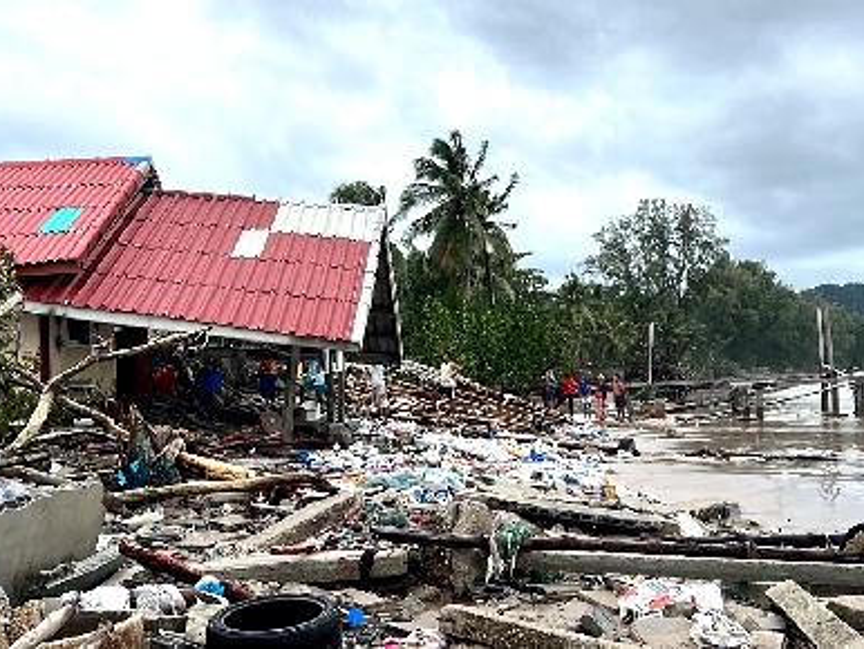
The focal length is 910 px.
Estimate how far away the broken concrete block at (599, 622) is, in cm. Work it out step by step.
Endpoints: (579, 624), (619, 624)
Actual size ≈ 28.0 cm
Size in pixels = 619 − 579 = 40 px
Distance from the camera = focal length × actual size ÷ size in pixels = 910 × 28.0 ÷ 40 = 637.0 cm
